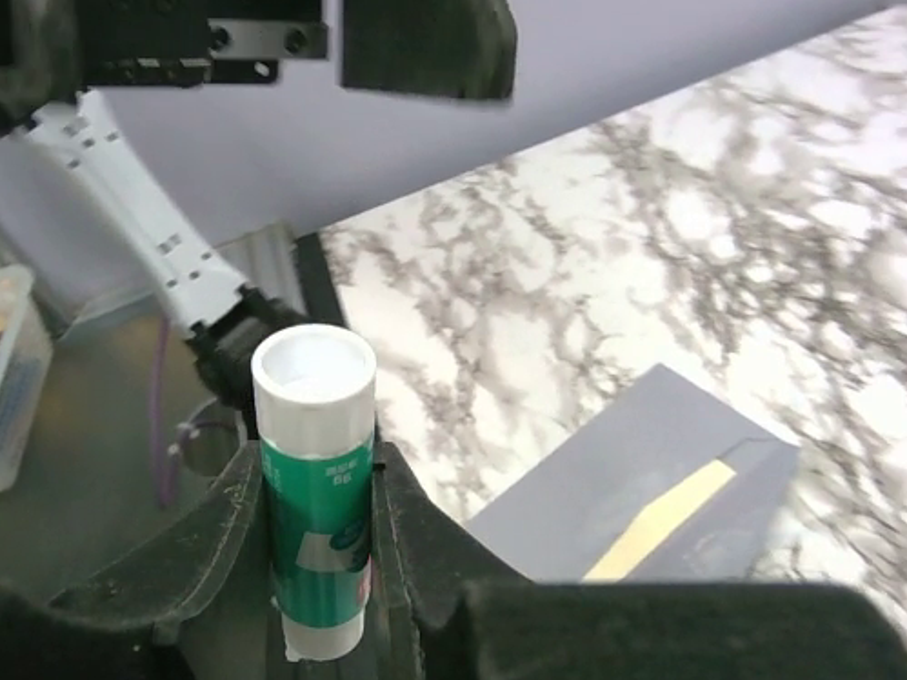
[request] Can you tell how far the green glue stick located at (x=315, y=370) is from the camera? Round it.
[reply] Estimated at 11 cm.
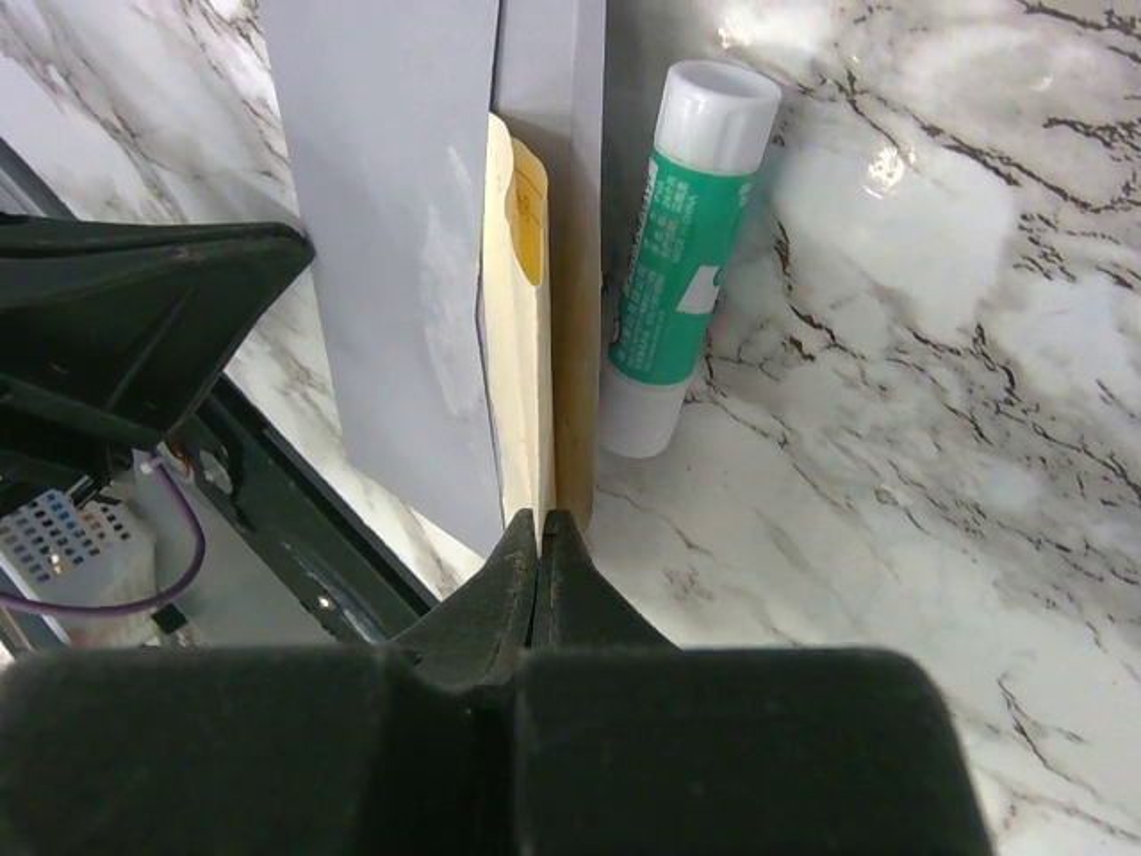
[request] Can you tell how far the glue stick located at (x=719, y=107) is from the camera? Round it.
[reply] Estimated at 11 cm.
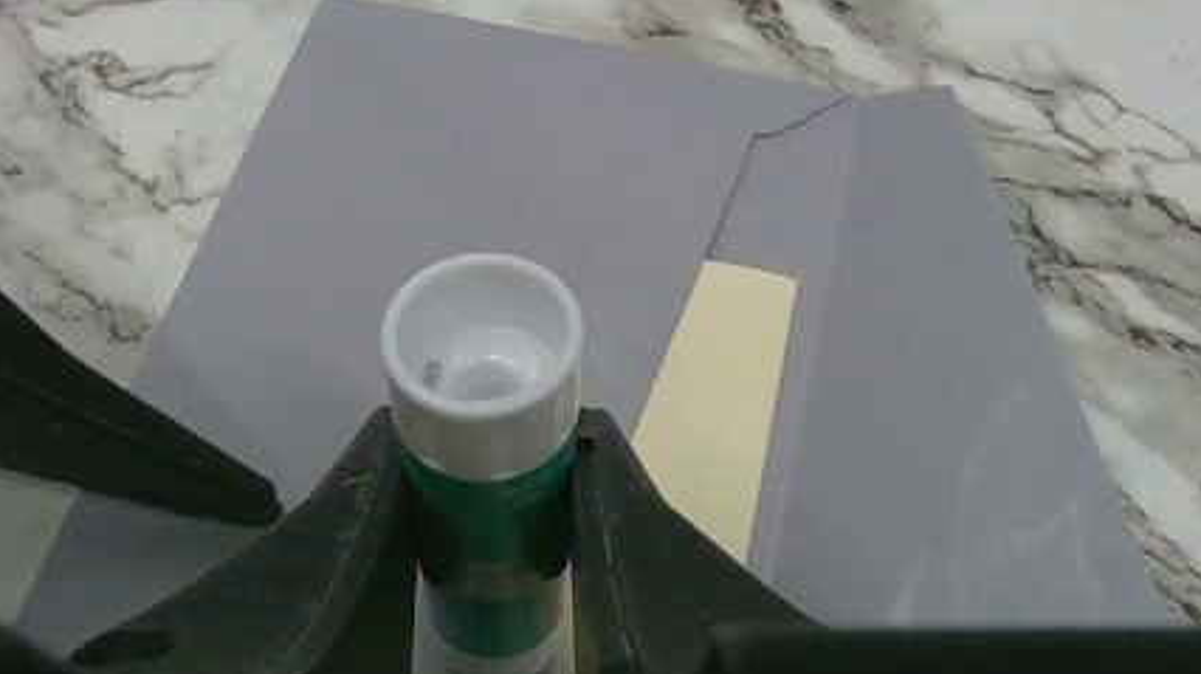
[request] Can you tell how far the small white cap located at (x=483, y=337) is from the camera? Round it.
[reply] Estimated at 11 cm.
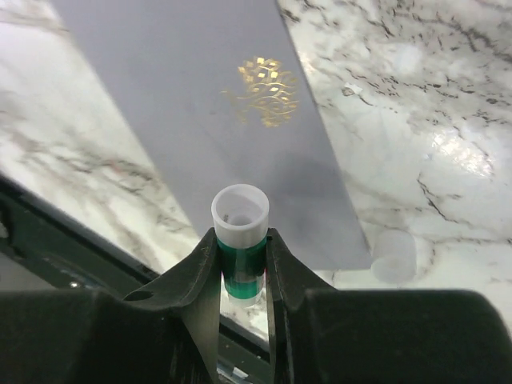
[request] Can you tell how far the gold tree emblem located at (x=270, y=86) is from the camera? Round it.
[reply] Estimated at 14 cm.
